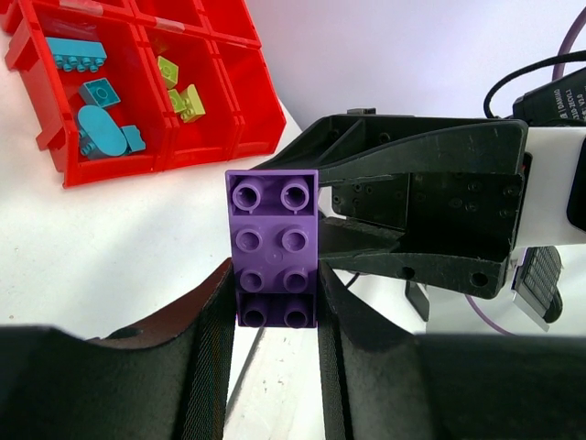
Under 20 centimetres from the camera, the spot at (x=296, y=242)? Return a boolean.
True
